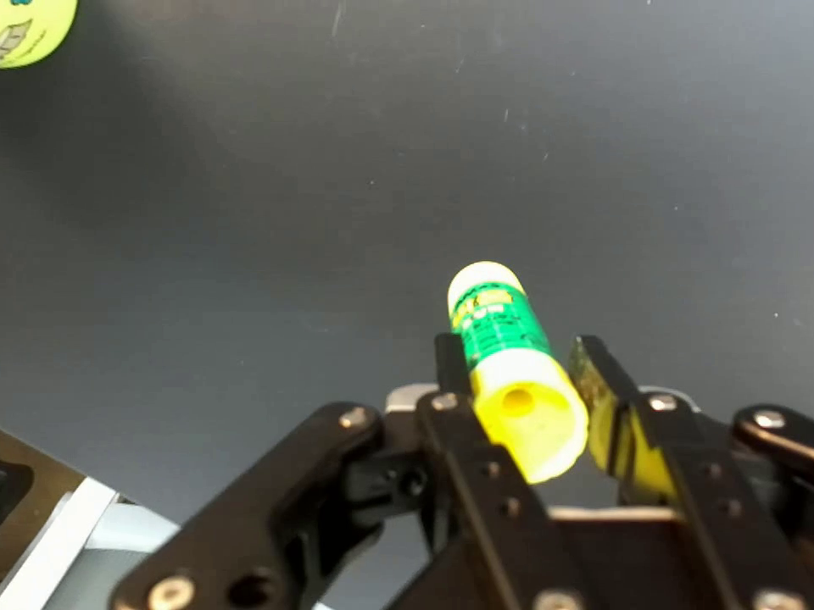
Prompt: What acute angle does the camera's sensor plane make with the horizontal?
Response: 19°

